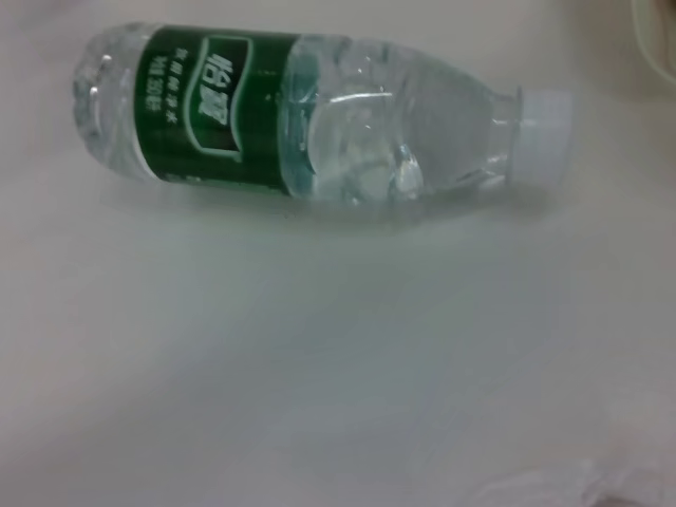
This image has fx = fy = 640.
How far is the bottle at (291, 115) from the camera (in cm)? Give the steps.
Real size: about 17.6 cm
Edge pixels: (76, 98), (569, 137)
Apparent size = sqrt((569 - 76)^2 + (137 - 98)^2) = 495 px
Depth = focal length * real size / apparent size = 640 * 17.6 / 495 = 22.8 cm
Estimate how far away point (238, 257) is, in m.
0.26
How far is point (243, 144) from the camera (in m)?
0.22
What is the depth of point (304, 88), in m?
0.21
